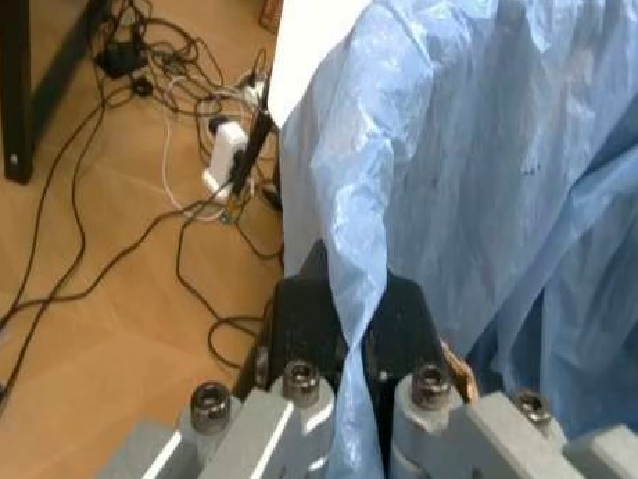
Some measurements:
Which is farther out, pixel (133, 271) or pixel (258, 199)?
pixel (258, 199)
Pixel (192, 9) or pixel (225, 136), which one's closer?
pixel (225, 136)
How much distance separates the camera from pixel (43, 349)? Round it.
around 0.9 meters
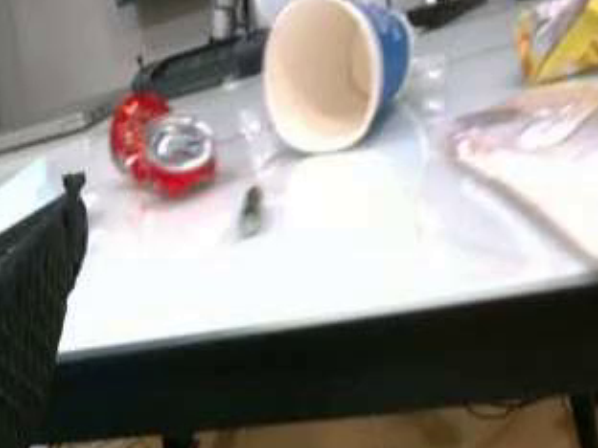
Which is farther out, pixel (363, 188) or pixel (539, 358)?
pixel (363, 188)
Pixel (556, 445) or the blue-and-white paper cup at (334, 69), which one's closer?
the blue-and-white paper cup at (334, 69)
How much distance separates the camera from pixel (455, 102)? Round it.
around 0.5 meters
